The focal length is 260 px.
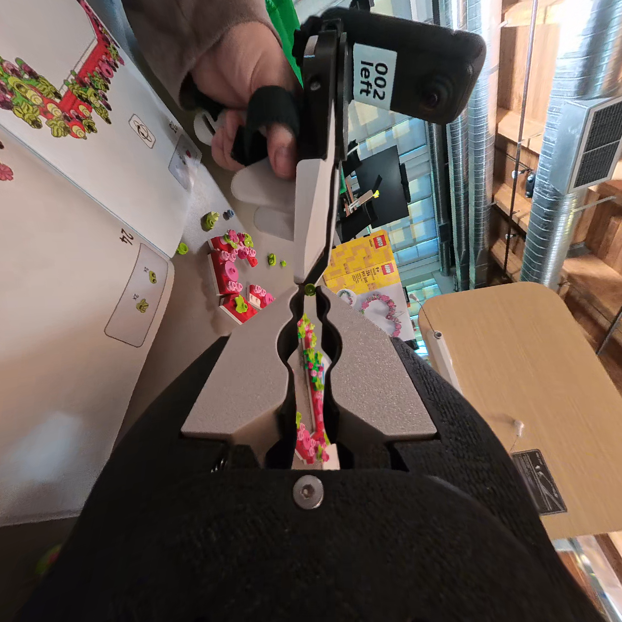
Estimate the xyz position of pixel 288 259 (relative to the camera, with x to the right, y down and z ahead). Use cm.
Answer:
(-3.2, -7.2, 36.5)

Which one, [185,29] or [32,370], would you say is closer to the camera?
[32,370]

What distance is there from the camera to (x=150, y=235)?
0.149m

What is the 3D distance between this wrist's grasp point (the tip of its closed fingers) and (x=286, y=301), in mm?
39

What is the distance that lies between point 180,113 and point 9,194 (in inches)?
6.84

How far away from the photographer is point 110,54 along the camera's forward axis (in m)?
0.159

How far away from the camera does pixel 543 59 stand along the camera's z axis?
10.451 ft

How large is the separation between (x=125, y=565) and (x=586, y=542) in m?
7.285

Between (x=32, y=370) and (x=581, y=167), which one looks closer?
(x=32, y=370)

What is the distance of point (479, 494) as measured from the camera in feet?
0.175

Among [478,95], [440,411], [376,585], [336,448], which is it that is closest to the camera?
[376,585]

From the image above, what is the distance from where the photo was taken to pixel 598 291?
10.119ft

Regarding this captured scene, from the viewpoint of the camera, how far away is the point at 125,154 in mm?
148

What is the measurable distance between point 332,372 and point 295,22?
0.572 meters

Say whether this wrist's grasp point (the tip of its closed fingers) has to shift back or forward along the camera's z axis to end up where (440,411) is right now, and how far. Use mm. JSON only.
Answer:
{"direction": "back", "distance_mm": 84}

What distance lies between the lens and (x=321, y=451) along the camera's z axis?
0.244 meters

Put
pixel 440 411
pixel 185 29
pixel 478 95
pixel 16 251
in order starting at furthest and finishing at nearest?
1. pixel 478 95
2. pixel 185 29
3. pixel 16 251
4. pixel 440 411

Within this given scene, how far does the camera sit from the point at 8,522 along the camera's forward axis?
0.075m

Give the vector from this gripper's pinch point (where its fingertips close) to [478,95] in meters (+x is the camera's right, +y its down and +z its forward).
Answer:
(2.361, -3.021, 3.514)

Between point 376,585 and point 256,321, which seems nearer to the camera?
point 376,585

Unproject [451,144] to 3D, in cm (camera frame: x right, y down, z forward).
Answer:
(263.2, -312.4, 489.2)

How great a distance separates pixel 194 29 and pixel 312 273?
15.9 cm

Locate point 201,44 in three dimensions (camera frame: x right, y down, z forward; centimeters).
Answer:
(-6.5, -15.8, 15.5)

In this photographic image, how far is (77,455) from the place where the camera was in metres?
0.094

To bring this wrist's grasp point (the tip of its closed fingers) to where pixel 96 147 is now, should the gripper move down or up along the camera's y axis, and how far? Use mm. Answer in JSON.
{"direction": "up", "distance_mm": 69}

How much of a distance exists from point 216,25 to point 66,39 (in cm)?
7.6

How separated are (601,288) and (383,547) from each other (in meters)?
4.595
